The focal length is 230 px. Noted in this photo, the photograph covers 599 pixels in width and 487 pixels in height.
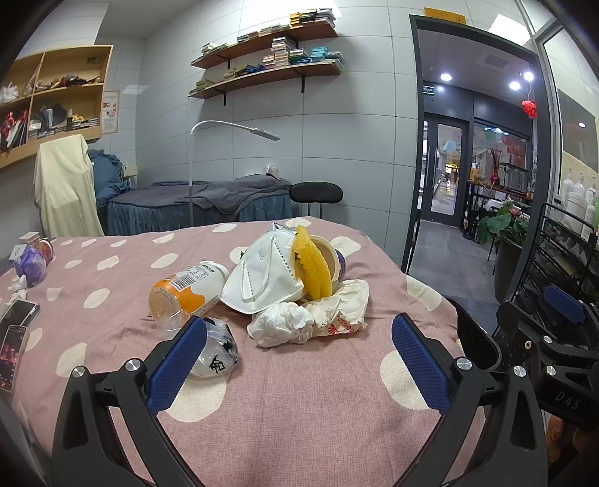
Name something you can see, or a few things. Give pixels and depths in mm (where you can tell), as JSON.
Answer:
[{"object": "massage bed", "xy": [210, 204], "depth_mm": 938}, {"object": "wooden cubby shelf", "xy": [56, 94]}, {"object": "arched floor lamp", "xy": [265, 134], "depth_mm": 1089}, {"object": "black round stool", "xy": [316, 194], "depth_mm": 1356}, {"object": "pink polka-dot sheet", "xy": [300, 405], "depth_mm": 153}, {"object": "cream towel", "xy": [66, 187]}]

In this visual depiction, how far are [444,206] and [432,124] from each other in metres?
1.604

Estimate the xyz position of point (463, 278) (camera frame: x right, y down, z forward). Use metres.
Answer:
(1.721, 0.279, 1.983)

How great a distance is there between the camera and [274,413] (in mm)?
146

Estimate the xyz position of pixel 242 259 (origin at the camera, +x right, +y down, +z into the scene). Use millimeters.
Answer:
(-80, 10, 307)

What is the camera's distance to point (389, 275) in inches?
13.09

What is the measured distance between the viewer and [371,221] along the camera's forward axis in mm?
1396

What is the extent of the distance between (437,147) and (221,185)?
4.092m

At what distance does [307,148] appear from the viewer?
1389mm

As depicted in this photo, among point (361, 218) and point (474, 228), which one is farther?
point (474, 228)

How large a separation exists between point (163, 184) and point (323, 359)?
7.959 ft

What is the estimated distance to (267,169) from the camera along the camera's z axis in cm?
154.4

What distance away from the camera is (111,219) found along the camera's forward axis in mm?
1478

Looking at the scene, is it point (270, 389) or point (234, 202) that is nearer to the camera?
point (270, 389)

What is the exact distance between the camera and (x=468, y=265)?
225.4 cm

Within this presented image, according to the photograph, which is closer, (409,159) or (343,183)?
(409,159)

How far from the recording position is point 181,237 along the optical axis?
573mm

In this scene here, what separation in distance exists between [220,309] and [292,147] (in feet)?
4.518
